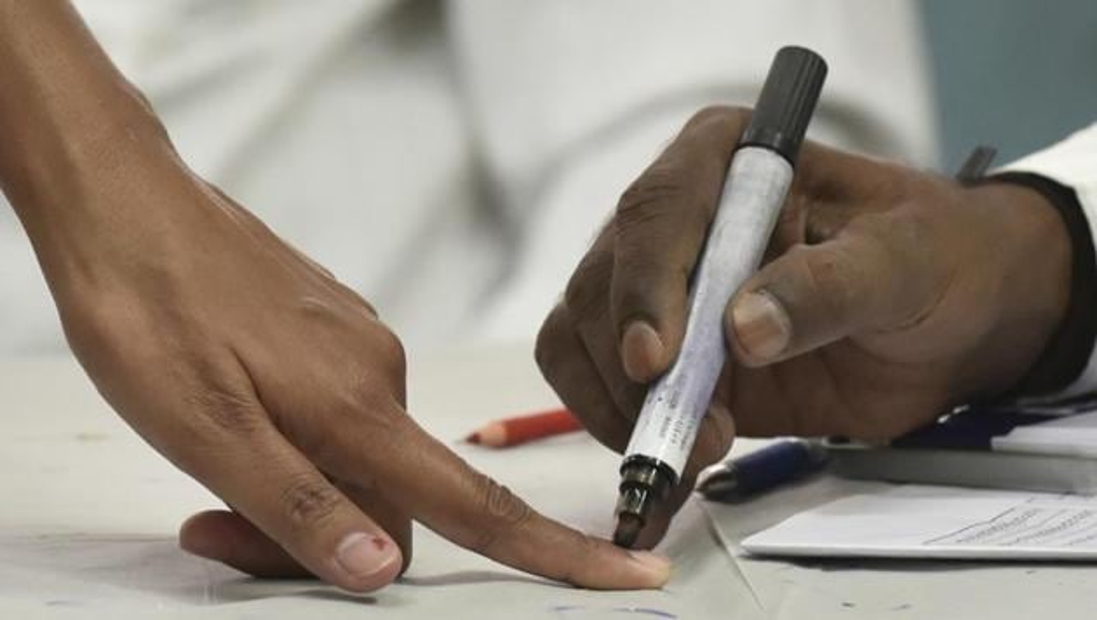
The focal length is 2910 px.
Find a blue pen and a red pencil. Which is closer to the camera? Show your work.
Blue pen: at (761, 469), depth ≈ 78.7 cm
Red pencil: at (524, 429), depth ≈ 87.7 cm
Compare the depths: 78.7 < 87.7
Closer: blue pen
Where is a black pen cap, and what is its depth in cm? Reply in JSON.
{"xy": [786, 101], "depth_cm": 76.0}
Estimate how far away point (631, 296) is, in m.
0.72
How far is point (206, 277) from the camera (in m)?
0.67
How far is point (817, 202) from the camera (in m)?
0.79
